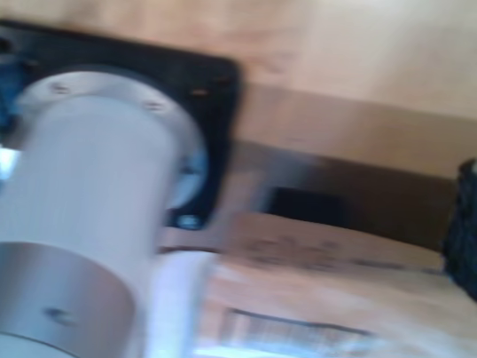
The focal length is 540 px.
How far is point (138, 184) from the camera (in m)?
0.282
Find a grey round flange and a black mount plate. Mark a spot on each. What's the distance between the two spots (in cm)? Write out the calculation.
Grey round flange: at (40, 293), depth ≈ 21.6 cm
Black mount plate: at (204, 83), depth ≈ 29.9 cm
Gap in the image plane ≈ 11.8 cm
Depth gap = 29.9 - 21.6 = 8.3 cm
Total distance = √(gap in the image plane² + depth gap²) = √(11.8² + 8.3²) = 14.4 cm
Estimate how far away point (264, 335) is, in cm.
29.5
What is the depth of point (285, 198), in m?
0.365
